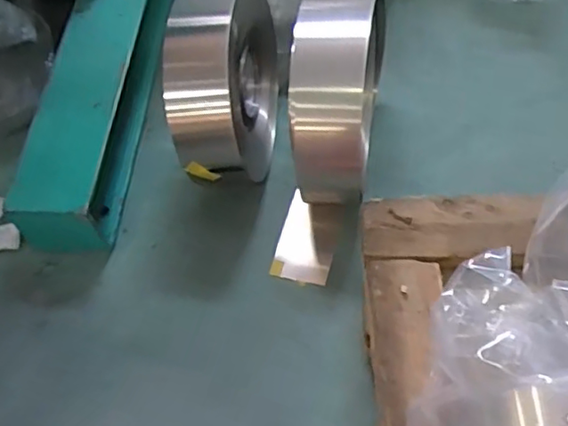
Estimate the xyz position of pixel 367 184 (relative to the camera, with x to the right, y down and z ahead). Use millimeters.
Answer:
(116, -40, 843)

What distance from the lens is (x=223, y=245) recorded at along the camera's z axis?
0.785 metres

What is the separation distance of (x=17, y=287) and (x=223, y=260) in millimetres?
250

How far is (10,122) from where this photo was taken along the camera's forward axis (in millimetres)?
825

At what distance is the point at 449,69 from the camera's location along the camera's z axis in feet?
3.127

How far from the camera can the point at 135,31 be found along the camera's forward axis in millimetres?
873

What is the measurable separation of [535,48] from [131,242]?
27.11 inches

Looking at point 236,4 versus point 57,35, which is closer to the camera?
point 236,4

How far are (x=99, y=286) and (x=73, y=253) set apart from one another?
0.196 ft

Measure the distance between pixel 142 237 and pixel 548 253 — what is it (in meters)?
0.498

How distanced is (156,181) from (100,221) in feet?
0.310

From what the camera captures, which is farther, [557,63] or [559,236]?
[557,63]

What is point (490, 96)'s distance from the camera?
36.42 inches

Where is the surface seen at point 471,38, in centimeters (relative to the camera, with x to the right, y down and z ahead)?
(30.6, -28.5, 98.4)

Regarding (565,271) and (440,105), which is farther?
(440,105)

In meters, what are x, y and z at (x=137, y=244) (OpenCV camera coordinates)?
(-0.186, 0.040, 0.791)

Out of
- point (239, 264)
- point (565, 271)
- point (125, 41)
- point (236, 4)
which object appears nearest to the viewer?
point (565, 271)

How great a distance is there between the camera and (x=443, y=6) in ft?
3.347

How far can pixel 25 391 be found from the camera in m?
0.711

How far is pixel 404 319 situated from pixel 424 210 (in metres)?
0.115

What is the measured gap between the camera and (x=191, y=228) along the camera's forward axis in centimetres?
79.3

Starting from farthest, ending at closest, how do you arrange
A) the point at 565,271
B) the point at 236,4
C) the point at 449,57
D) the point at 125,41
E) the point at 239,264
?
the point at 449,57 > the point at 125,41 > the point at 239,264 > the point at 236,4 > the point at 565,271

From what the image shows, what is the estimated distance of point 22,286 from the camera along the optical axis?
2.499 ft
